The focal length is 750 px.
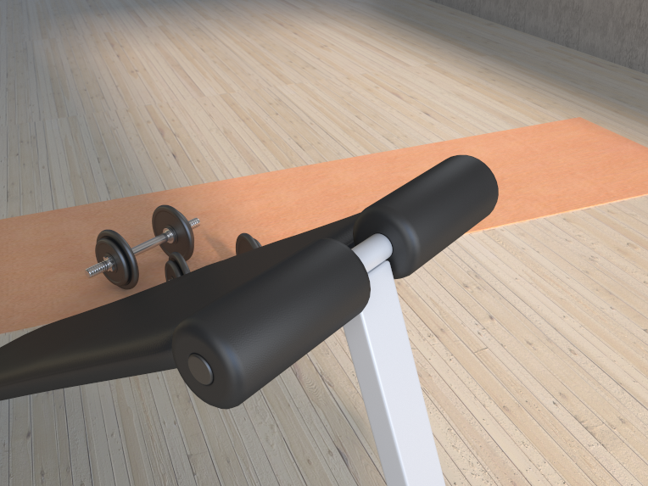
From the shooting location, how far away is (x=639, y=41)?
3.69 m

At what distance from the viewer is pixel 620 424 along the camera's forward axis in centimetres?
155

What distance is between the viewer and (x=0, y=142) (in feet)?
10.4

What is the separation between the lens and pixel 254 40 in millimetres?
4634

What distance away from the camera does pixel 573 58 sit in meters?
4.00

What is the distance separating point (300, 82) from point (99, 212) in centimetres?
159

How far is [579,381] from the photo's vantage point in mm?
1673

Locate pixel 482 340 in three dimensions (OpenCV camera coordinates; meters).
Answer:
(0.38, 0.23, 1.81)

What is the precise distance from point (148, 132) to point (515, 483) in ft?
7.53

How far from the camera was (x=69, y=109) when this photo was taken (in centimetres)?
353

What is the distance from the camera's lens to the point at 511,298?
1.97 meters

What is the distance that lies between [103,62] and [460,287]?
303 centimetres

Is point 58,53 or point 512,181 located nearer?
point 512,181

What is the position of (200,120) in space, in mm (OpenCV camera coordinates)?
(-549, -547, 3327)

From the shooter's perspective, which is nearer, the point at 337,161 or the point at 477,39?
the point at 337,161

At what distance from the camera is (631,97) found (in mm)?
3393

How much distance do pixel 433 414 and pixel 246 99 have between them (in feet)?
7.59

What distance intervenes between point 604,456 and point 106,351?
1.06m

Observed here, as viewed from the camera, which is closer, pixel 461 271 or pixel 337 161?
pixel 461 271

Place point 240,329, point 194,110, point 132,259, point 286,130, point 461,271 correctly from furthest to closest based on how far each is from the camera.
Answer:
point 194,110
point 286,130
point 461,271
point 132,259
point 240,329

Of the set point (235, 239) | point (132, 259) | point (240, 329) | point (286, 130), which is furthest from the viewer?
point (286, 130)

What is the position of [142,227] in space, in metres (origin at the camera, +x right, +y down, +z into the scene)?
(-0.58, -0.05, 2.40)

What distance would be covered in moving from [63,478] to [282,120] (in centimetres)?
210
